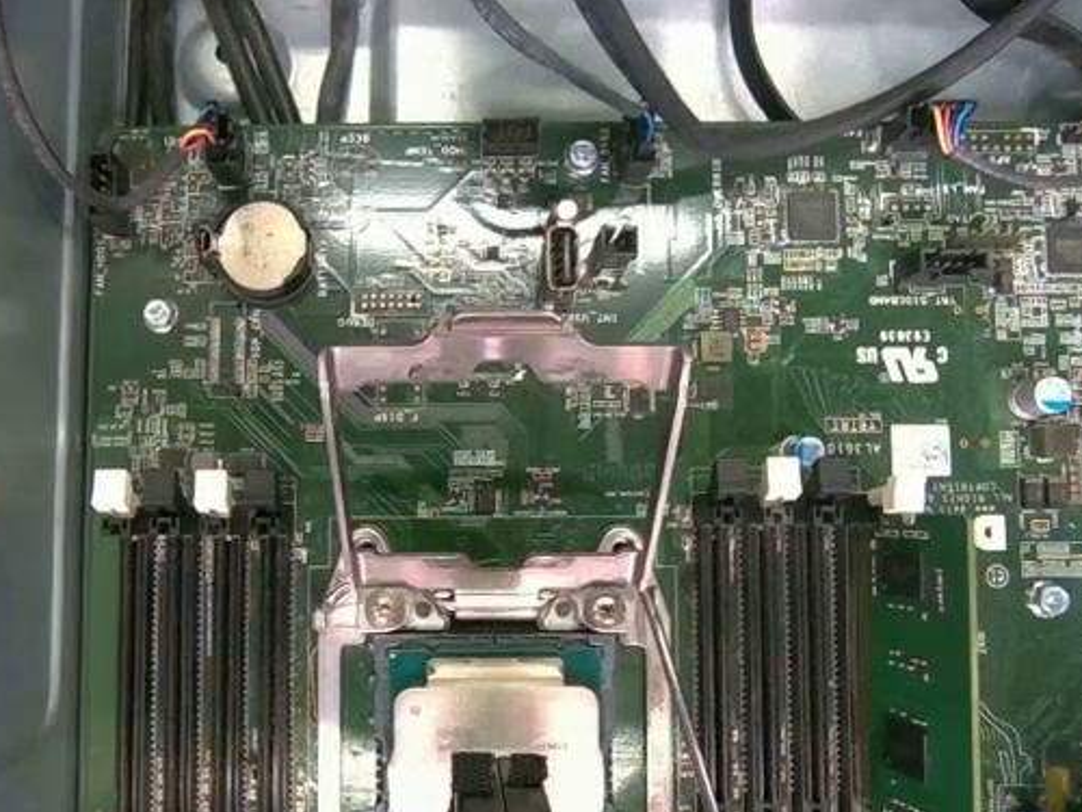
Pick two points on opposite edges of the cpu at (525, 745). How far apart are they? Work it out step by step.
True size ≈ 4.3 cm
Opposite edges: (389, 749), (599, 744)
Size in the image = sqrt((599 - 389)^2 + (749 - 744)^2) = 210 px
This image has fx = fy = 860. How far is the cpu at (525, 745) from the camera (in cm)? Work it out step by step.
Depth = focal length * true size / size in the image = 860 * 4.3 / 210 = 17.6 cm
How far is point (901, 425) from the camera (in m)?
0.188
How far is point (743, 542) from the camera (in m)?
0.184
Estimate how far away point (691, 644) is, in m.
0.184
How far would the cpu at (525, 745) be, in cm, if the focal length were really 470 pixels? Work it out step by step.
Depth = focal length * true size / size in the image = 470 * 4.3 / 210 = 9.6 cm
